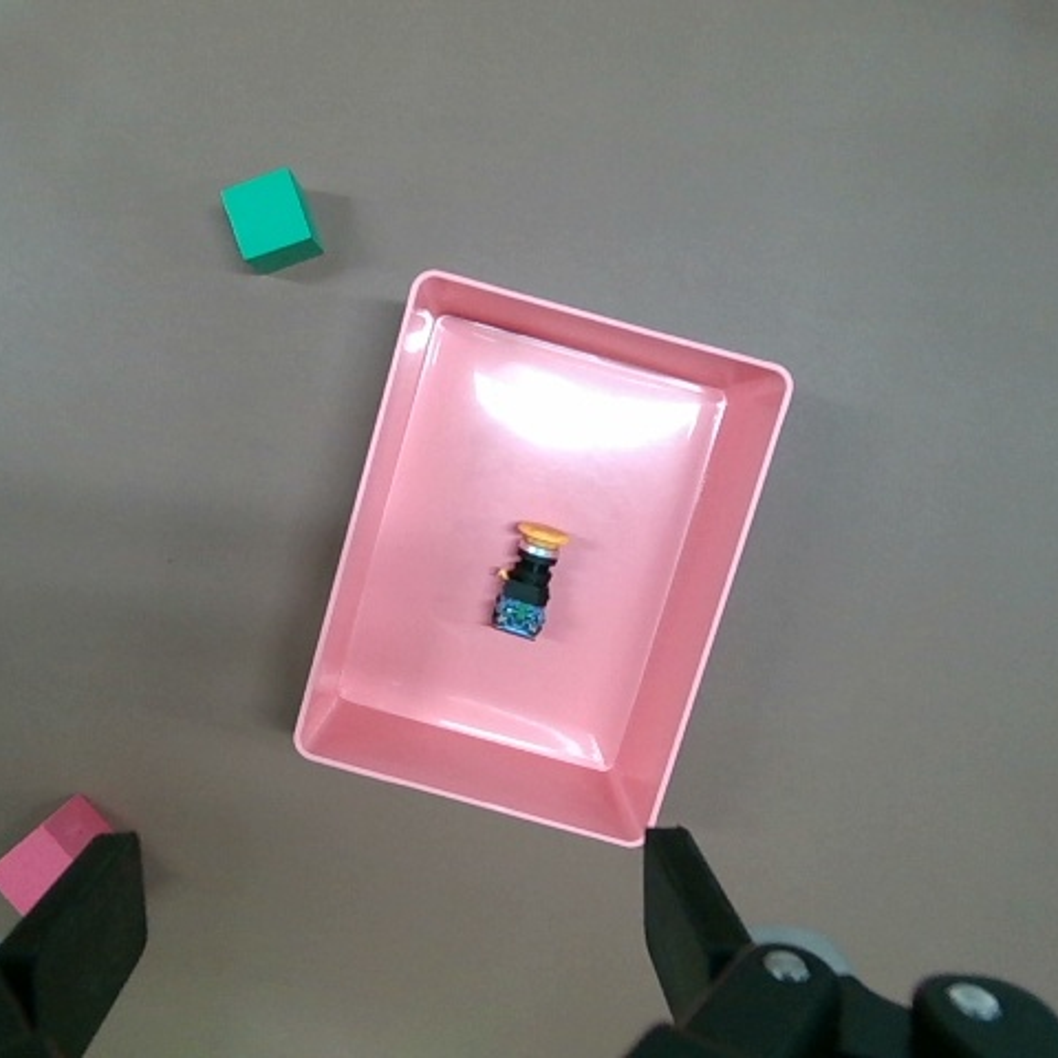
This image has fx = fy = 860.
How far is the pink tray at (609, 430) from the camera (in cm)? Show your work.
Actual span ≈ 32.5 cm
Opposite edges: (471, 804), (606, 320)
Span in pixels = √((606 − 471)² + (804 − 320)²) = 502 px
Distance = focal length × actual span ÷ span in pixels = 860 × 32.5 ÷ 502 = 55.7 cm
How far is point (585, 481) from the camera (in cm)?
62.1
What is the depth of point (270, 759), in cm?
65.8
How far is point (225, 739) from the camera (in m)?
0.658
